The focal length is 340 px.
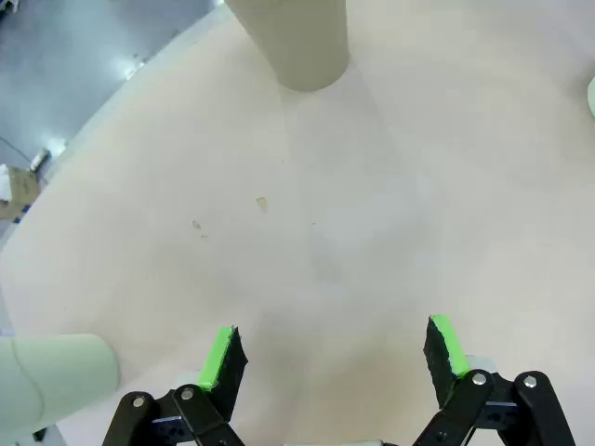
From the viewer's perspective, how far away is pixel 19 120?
66.61 inches

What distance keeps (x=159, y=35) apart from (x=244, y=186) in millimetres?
1705

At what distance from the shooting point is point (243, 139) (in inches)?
10.58

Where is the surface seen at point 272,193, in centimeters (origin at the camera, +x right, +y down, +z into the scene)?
(-2.0, -2.8, 25.7)

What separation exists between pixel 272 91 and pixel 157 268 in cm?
18.0

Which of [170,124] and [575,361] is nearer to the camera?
[575,361]

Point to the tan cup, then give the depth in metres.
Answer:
(293,42), 0.197 metres

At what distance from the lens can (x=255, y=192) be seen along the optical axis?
260 millimetres

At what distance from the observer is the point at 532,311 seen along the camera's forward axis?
203mm

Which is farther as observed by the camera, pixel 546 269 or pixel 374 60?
pixel 374 60

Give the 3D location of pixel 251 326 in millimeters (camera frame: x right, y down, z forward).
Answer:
(-36, 73, 247)

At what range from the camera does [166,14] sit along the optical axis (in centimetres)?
148.6

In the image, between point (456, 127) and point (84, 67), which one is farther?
point (84, 67)

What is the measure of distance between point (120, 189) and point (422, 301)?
0.28m

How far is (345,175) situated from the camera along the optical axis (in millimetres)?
247

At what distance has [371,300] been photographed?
231mm

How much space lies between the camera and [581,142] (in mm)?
206

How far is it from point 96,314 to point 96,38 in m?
2.13
